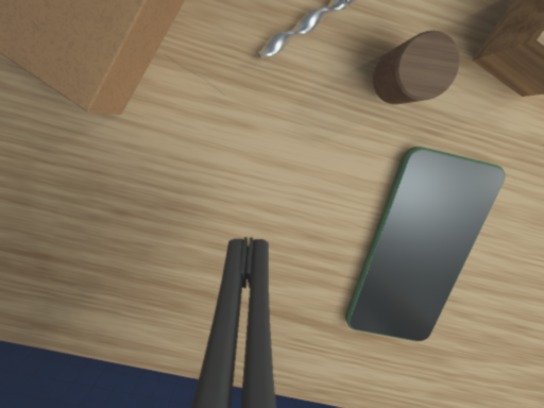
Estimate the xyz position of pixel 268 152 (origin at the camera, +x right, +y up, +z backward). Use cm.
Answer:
(-0.3, 3.6, -18.8)

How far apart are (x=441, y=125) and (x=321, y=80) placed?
3.46 inches

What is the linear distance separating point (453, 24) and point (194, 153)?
0.599 feet

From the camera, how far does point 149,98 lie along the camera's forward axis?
0.18 m

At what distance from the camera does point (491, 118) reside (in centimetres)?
18.3

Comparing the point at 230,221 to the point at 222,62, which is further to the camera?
the point at 230,221

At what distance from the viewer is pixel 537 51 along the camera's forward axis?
0.450 feet

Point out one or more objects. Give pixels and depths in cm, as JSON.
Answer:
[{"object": "phone", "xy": [422, 242], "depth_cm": 19.9}, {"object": "cylinder", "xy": [417, 69], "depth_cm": 14.2}, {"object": "box", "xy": [86, 45], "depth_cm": 13.6}]

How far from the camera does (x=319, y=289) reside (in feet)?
0.72

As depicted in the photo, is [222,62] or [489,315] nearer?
[222,62]

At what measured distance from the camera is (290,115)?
0.18 meters

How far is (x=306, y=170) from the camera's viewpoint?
0.19 meters

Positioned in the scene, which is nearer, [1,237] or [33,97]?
[33,97]

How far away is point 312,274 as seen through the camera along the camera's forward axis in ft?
0.71

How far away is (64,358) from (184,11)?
0.57m

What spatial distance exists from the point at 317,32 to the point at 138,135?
0.438 feet

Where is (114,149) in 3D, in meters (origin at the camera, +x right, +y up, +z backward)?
(-0.108, 0.038, -0.186)

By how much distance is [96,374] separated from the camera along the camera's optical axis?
0.45 meters
